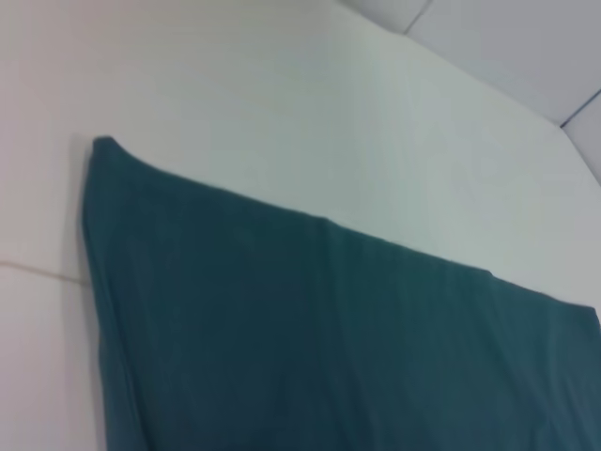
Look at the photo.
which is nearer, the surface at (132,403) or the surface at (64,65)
The surface at (132,403) is the nearer one.
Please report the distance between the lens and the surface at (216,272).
It's 35.4 centimetres away.
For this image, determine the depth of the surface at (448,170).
It's roughly 65.3 centimetres from the lens.
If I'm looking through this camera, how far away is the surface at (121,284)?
Somewhere near 31.1 centimetres.
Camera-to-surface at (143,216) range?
34.9 centimetres, roughly.
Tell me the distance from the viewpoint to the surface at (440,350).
Roughly 43.1 centimetres.
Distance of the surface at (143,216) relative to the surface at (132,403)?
roughly 11.8 centimetres
